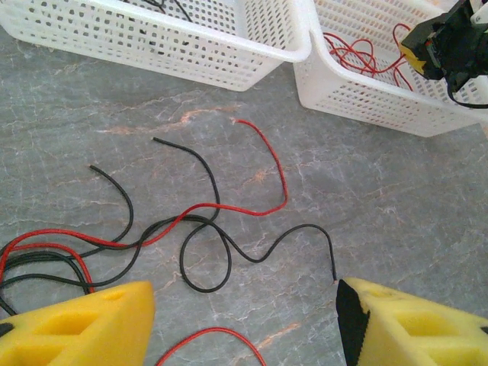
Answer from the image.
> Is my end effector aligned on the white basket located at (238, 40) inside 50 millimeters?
no
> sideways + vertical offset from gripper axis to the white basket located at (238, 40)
left: 7 millimeters and up: 71 millimeters
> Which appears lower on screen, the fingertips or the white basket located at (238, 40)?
the fingertips
